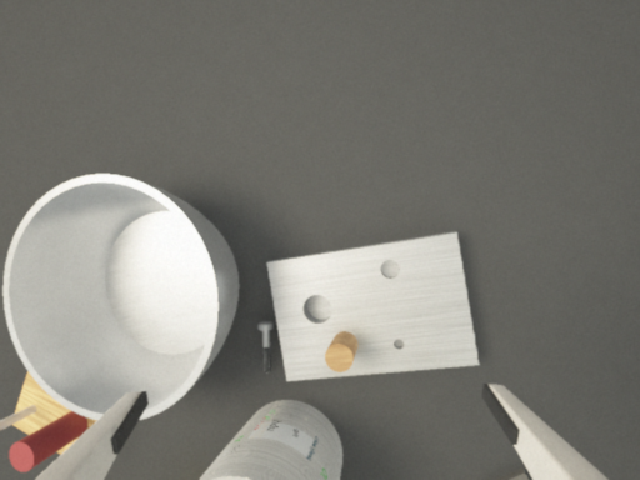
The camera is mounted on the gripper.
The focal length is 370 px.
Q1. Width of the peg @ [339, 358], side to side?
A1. 0.02m.

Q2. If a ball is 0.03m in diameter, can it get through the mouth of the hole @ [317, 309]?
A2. No.

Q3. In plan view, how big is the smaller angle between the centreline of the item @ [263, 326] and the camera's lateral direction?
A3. 87 degrees.

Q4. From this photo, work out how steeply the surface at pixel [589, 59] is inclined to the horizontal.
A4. 0 degrees.

